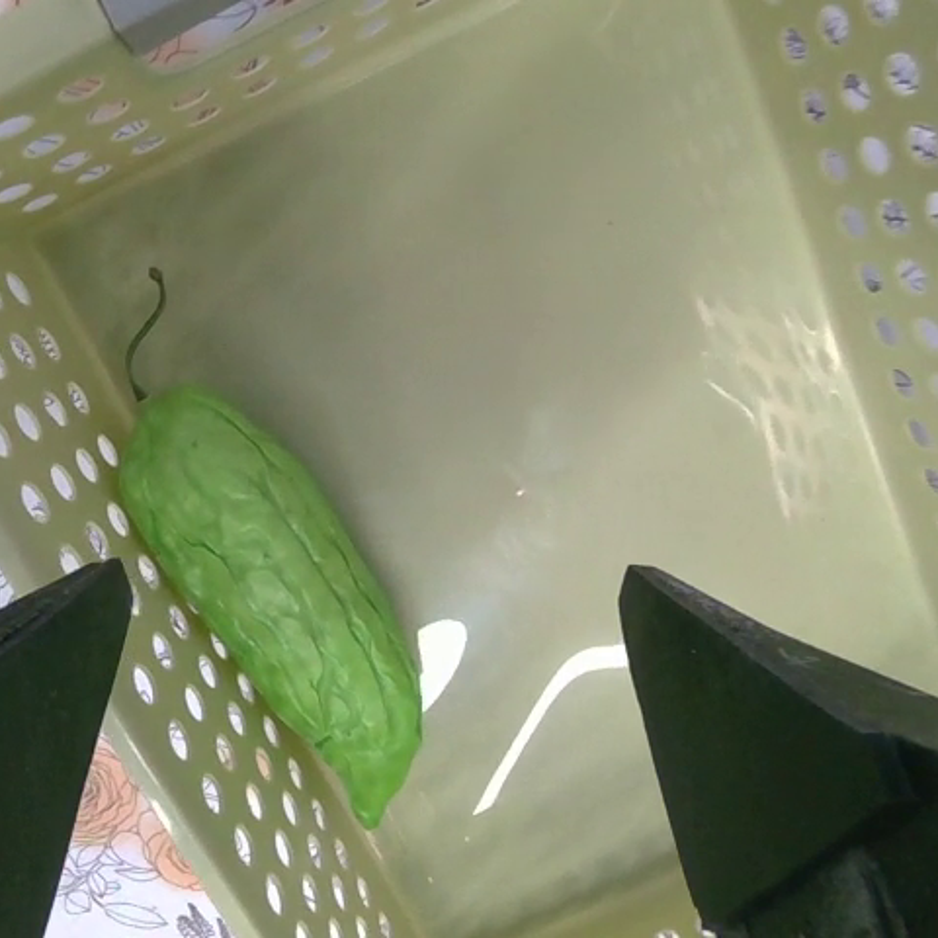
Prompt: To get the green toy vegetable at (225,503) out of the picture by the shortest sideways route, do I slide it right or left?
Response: Left.

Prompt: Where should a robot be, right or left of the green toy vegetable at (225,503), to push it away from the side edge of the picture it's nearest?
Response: Left.

